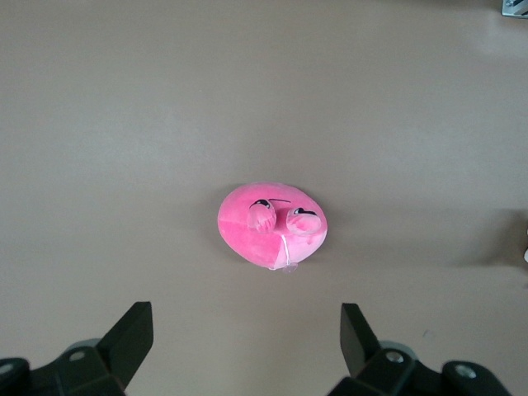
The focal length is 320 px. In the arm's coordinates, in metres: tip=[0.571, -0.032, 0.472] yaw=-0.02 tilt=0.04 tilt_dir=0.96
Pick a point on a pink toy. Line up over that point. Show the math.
Pink toy: pixel (272, 225)
Going straight down, the gripper lands at: (255, 231)
Error right in the picture ≈ 0.026 m
Error up in the picture ≈ 0.010 m
Picture right, in the arm's axes = (cos(yaw), sin(yaw)) = (cos(-0.02), sin(-0.02)) = (1.000, -0.020)
Picture up, in the arm's axes = (-sin(yaw), cos(yaw)) = (0.020, 1.000)
Move = error right × picture right + error up × picture up = 0.026 × (1.000, -0.020) + 0.010 × (0.020, 1.000) = (0.026, 0.009) m
Target = tip + move = (0.571, -0.032) + (0.026, 0.009) = (0.597, -0.023) m
Distance to move = √(0.026² + 0.009²) = 0.028 m
Lined up before moving (within 0.02 m)? 0.028 ≥ 0.02, so no
